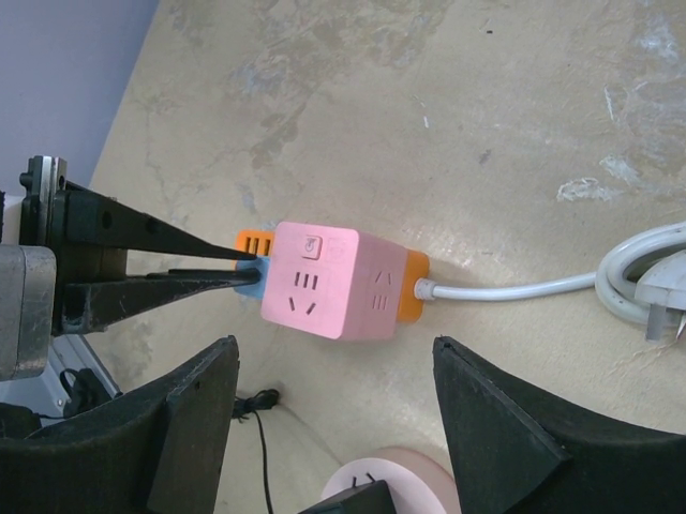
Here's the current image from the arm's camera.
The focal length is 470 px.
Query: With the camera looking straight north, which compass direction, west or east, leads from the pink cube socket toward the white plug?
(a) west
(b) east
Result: (b) east
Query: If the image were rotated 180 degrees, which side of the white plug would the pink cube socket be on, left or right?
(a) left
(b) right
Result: (b) right
